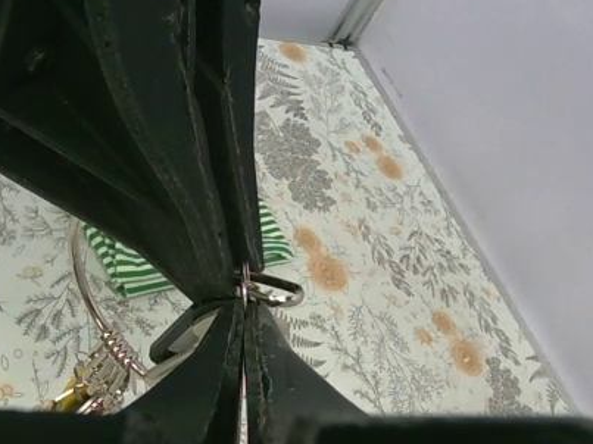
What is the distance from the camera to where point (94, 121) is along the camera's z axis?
0.132 m

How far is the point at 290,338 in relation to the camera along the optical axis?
0.515m

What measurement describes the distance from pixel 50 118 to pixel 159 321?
35.4 cm

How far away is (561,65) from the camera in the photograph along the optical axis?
666 millimetres

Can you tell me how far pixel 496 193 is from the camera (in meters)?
0.740

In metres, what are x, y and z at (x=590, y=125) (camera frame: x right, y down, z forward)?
(0.313, -0.103, 0.643)

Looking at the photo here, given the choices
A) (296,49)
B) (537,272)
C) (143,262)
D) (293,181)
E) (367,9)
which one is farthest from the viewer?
(367,9)

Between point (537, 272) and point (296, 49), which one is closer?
point (537, 272)

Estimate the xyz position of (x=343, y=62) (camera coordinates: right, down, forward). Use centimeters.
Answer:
(6.7, -23.2, 85.6)

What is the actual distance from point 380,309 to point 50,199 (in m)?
0.478

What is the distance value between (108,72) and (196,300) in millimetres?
80

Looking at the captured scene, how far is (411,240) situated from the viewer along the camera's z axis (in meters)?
0.682

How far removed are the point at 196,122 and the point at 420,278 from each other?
55.4cm

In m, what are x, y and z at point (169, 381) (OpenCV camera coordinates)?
(-0.020, 0.025, 0.090)

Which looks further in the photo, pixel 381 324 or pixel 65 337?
pixel 381 324

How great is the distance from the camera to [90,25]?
0.298 ft

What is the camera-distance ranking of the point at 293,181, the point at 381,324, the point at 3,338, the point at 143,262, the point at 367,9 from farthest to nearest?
the point at 367,9
the point at 293,181
the point at 381,324
the point at 143,262
the point at 3,338

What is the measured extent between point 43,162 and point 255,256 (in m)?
0.061

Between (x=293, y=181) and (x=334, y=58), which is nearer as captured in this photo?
(x=293, y=181)

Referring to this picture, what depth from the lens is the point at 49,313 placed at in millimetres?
422

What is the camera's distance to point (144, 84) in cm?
10.4

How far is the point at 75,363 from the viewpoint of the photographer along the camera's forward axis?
40.8 centimetres

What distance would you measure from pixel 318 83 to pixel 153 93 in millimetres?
707
